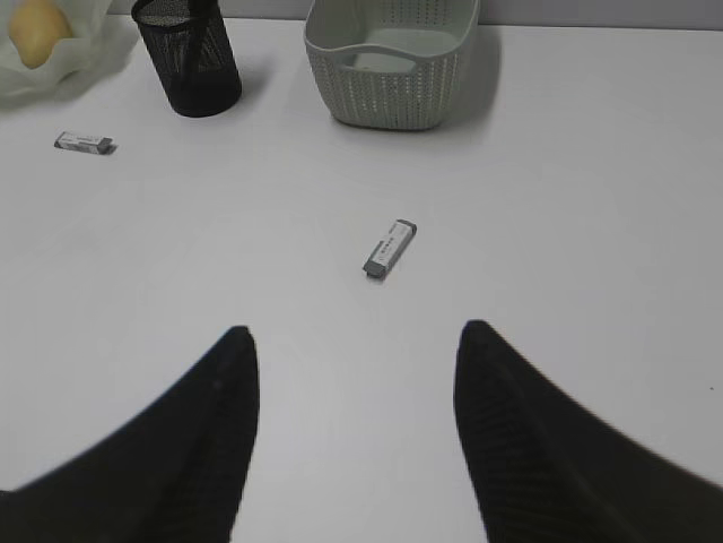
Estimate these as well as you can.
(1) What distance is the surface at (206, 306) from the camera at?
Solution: Depth: 42.3 centimeters.
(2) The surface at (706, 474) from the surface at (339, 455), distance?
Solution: The distance is about 21.4 centimeters.
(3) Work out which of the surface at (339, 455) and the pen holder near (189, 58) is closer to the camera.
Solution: It's the surface at (339, 455).
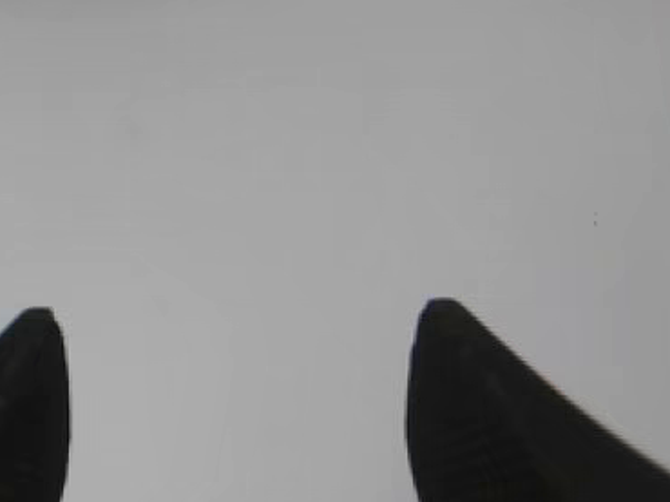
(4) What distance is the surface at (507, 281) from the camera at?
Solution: Depth: 39.3 centimeters.
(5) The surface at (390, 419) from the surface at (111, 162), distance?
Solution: The distance is about 18.4 centimeters.
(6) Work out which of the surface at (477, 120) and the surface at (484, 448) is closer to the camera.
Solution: It's the surface at (484, 448).
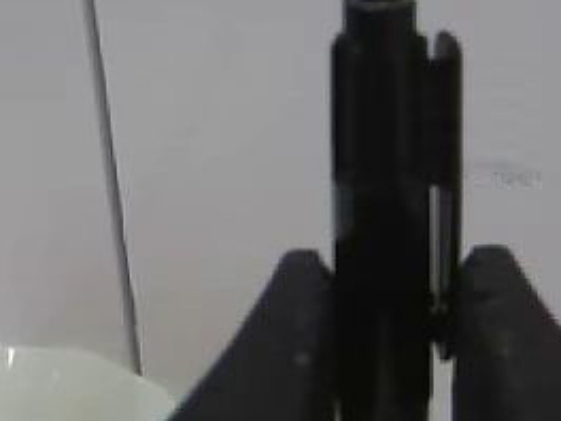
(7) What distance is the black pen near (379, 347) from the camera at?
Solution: Depth: 11.1 centimeters.
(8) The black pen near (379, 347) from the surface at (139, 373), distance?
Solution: The distance is about 30.7 centimeters.
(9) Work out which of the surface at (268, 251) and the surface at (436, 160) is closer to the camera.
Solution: It's the surface at (436, 160).
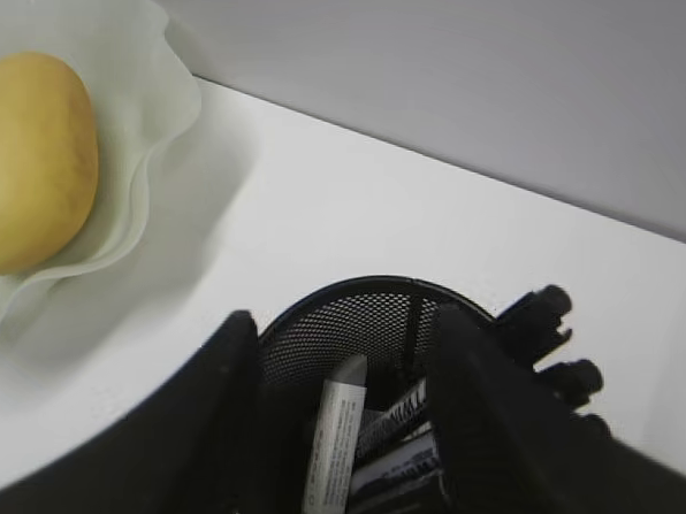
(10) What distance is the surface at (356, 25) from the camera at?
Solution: Depth: 23.9 centimeters.
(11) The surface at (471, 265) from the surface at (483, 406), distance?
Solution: The distance is about 17.4 centimeters.
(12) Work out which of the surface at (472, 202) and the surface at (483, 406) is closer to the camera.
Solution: It's the surface at (483, 406).
